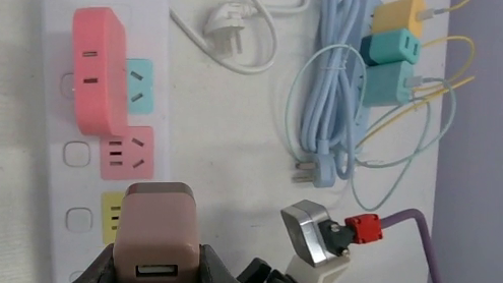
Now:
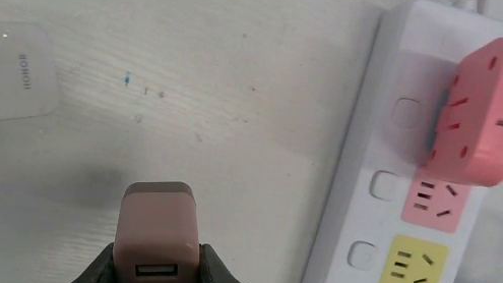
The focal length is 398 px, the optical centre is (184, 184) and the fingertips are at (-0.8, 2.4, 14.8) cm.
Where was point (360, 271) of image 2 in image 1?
[82, 234]
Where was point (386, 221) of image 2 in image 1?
[89, 184]
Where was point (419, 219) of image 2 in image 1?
[118, 174]
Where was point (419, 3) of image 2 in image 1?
out of view
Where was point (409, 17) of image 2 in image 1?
[45, 3]
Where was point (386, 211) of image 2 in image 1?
[86, 175]
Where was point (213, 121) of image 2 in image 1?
out of view
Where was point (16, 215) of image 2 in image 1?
out of view
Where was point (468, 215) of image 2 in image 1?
[161, 159]
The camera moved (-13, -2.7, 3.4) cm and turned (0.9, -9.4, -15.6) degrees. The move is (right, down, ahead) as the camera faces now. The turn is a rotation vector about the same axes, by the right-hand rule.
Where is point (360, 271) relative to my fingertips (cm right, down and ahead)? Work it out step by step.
Same point in image 1: (82, 234)
Lens distortion: small
Corrected for the turn = (82, 234) rotated by (-0.9, 9.4, 15.6) degrees = (138, 219)
Parallax in x = 138 - 360 = -222 px
Pixels from centre = 138 - 184 = -46 px
Depth = (focal length × move right - pixels from centre × move ahead) / parallax = (398 × (-13) - (-46) × 3.4) / (-222) = (-5174 - (-156.4)) / (-222) = -5017.6 / (-222) = 22.6 cm
Right of the camera = (x - centre x) × depth / focal length = (360 - 184) × 22.6 / 398 = 10.0 cm
Down from the camera = (y - centre y) × depth / focal length = (271 - 184) × 22.6 / 398 = 4.9 cm
Offset = (right, down, depth) - fingertips = (10.0, 4.9, 22.6) - (-0.8, 2.4, 14.8) = (10.8, 2.5, 7.8) cm
If I closed now, would that point be between the fingertips? no
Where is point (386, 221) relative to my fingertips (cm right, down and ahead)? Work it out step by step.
Same point in image 1: (89, 184)
Lens distortion: small
Corrected for the turn = (89, 184) rotated by (-0.9, 9.4, 15.6) degrees = (158, 174)
Parallax in x = 158 - 386 = -228 px
Pixels from centre = 158 - 184 = -26 px
Depth = (focal length × move right - pixels from centre × move ahead) / parallax = (398 × (-13) - (-26) × 3.4) / (-228) = (-5174 - (-88.4)) / (-228) = -5085.6 / (-228) = 22.3 cm
Right of the camera ≈ 11.5 cm
Down from the camera ≈ 2.1 cm
Offset = (right, down, depth) - fingertips = (11.5, 2.1, 22.3) - (-0.8, 2.4, 14.8) = (12.3, -0.3, 7.5) cm
If I closed now, would that point be between the fingertips? no
